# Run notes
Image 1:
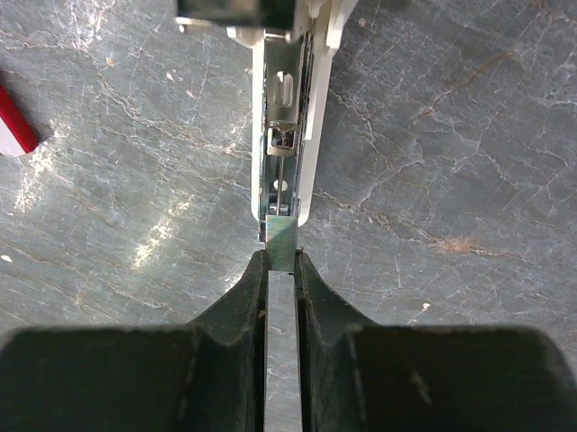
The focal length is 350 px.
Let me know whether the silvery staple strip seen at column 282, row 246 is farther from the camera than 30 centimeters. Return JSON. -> {"estimate": false}
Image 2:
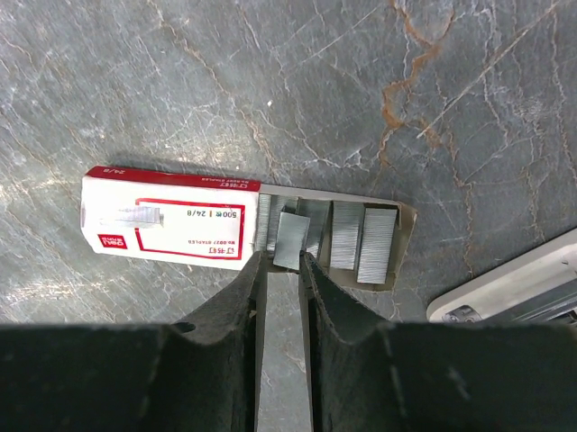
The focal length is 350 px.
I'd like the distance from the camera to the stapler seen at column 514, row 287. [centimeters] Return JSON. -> {"estimate_cm": 14.8}
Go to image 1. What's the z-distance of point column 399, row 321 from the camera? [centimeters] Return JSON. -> {"estimate_cm": 24.7}
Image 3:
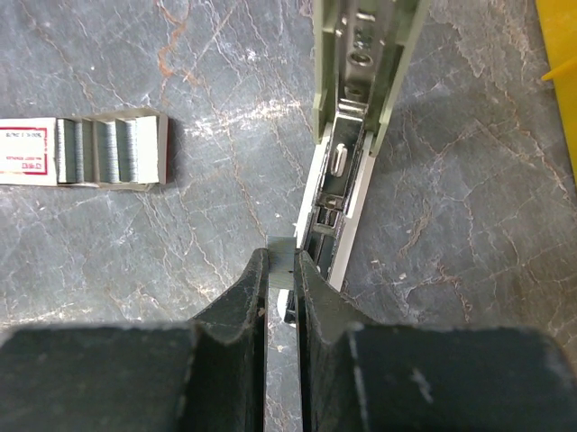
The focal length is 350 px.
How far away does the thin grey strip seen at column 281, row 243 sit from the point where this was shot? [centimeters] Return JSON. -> {"estimate_cm": 14.6}
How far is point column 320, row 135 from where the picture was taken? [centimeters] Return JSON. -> {"estimate_cm": 15.4}
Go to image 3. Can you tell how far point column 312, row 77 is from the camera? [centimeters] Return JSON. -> {"estimate_cm": 18.3}
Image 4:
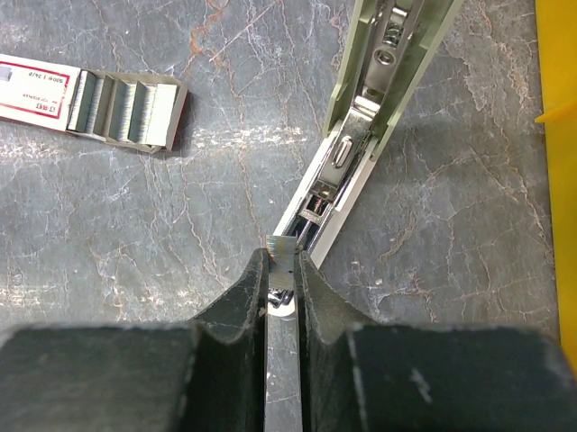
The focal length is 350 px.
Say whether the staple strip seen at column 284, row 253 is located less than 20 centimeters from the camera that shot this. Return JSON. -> {"estimate": true}
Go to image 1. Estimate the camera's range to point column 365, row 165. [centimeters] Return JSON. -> {"estimate_cm": 16.9}
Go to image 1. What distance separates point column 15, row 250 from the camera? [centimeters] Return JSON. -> {"estimate_cm": 23.7}
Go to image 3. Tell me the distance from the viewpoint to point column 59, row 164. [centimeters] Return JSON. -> {"estimate_cm": 20.0}
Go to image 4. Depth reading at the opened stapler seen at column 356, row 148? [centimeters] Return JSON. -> {"estimate_cm": 15.2}
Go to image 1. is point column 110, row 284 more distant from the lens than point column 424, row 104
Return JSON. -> {"estimate": true}
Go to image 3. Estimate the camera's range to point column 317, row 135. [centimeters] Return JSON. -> {"estimate_cm": 15.2}
